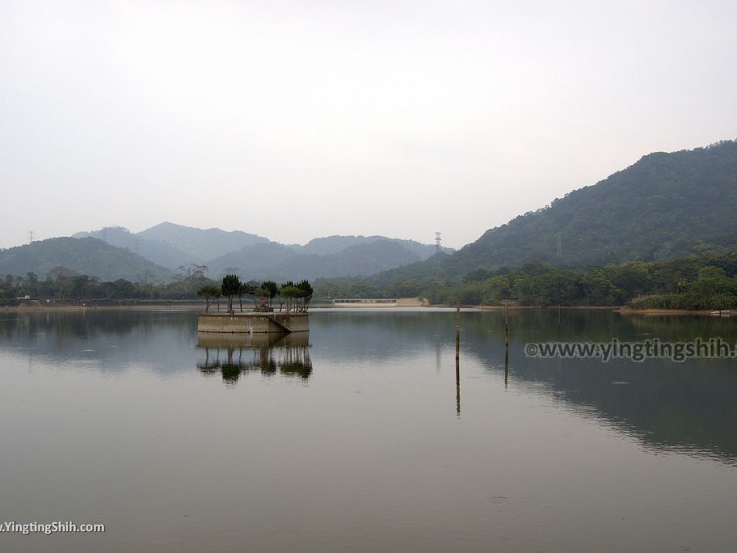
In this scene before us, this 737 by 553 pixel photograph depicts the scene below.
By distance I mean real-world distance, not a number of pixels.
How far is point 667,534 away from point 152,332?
69.3 metres

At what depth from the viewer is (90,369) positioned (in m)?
41.5

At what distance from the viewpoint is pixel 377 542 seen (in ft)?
45.7

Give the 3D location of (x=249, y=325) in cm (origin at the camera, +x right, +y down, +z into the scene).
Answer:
(-1222, 502, 6531)

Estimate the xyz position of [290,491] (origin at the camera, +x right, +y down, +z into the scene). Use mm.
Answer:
(-2089, 5766, 17061)

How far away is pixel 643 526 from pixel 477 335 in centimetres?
5395

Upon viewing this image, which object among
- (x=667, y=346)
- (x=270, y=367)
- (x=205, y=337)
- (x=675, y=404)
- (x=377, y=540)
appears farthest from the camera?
(x=205, y=337)

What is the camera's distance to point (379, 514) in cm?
1547

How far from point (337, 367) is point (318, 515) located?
27454 millimetres

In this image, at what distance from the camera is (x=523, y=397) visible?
102ft

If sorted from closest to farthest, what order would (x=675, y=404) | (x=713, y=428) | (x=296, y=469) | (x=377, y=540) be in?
(x=377, y=540) < (x=296, y=469) < (x=713, y=428) < (x=675, y=404)

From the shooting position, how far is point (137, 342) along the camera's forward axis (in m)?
62.4

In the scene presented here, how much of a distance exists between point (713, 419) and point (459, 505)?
1517cm

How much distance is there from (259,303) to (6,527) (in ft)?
201

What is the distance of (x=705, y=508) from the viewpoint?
15836mm

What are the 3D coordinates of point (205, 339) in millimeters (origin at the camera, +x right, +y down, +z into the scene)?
(-16328, 6292, 63902)

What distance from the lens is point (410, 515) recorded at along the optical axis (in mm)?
15358

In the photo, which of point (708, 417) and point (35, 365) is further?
point (35, 365)

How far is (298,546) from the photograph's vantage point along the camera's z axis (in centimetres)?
1373

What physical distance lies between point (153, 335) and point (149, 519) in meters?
58.6

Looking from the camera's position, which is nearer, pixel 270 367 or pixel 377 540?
pixel 377 540

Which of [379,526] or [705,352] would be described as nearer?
[379,526]

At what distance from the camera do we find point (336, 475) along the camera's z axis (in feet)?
60.6
